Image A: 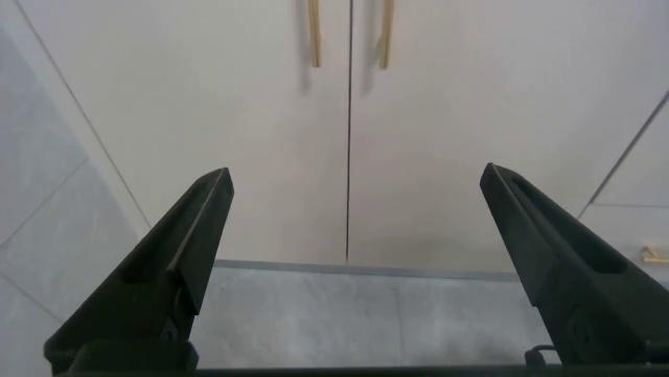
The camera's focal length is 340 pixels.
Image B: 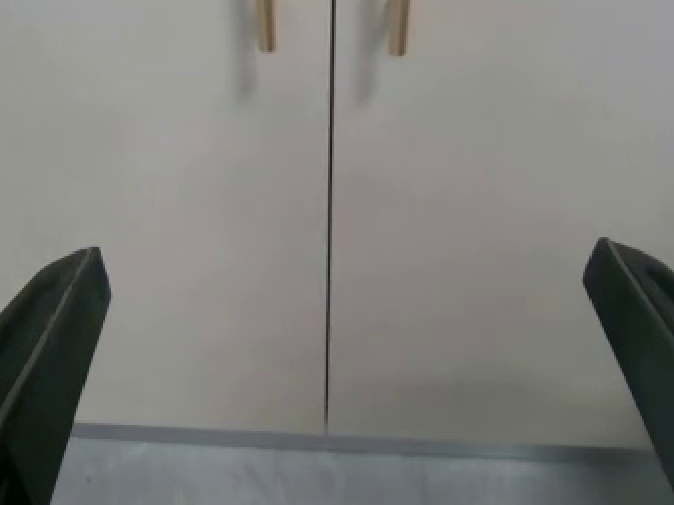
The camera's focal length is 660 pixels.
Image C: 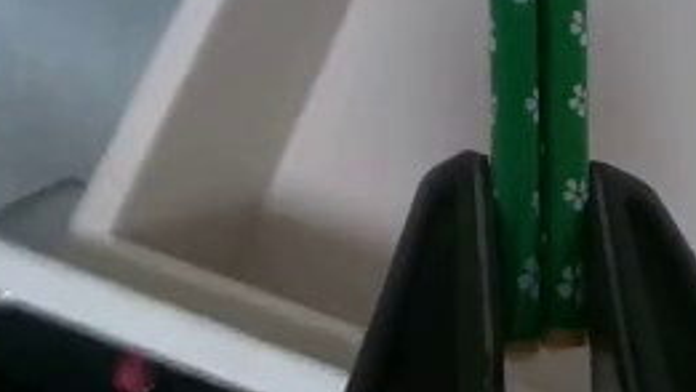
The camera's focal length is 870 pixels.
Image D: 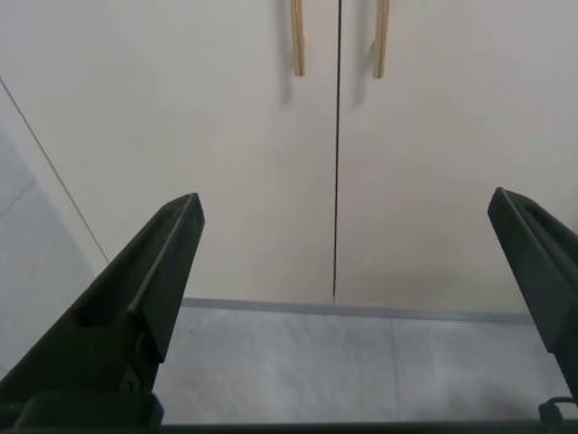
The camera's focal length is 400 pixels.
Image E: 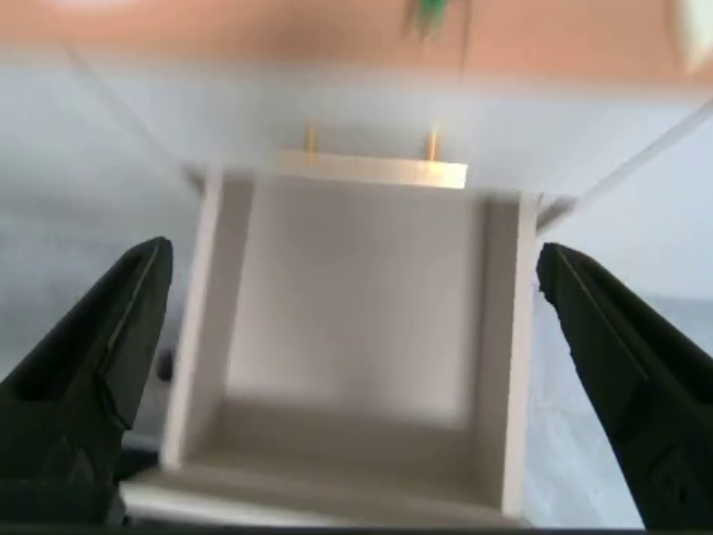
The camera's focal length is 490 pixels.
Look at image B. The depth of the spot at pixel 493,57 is forty-two centimetres.
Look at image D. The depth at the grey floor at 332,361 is seventy-three centimetres.
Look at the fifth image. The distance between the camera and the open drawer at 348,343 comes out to sixty-five centimetres.
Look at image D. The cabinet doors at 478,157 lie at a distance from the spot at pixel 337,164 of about seventeen centimetres.
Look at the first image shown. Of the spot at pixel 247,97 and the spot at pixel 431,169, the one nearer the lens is the spot at pixel 247,97.
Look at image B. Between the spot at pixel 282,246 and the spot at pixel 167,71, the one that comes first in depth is the spot at pixel 167,71.
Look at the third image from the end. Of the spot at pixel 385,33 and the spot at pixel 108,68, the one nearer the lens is the spot at pixel 385,33.
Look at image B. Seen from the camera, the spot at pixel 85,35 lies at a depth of forty centimetres.
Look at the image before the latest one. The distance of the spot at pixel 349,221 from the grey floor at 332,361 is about thirty-three centimetres.
